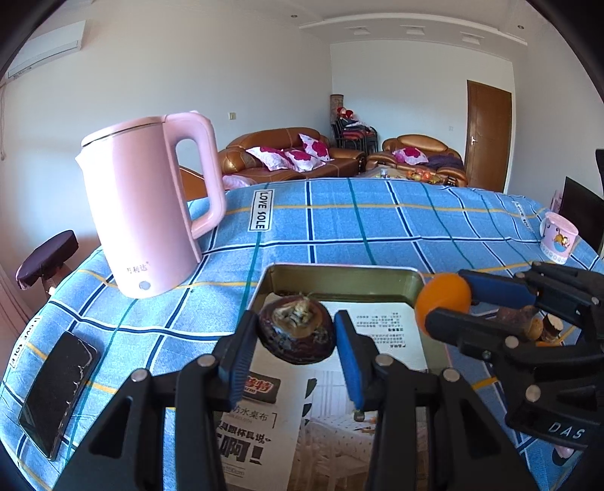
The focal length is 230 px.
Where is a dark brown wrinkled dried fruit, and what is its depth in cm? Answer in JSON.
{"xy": [296, 329], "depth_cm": 10.3}
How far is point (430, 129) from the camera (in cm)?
304.2
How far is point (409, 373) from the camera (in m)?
0.066
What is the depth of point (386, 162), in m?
2.932
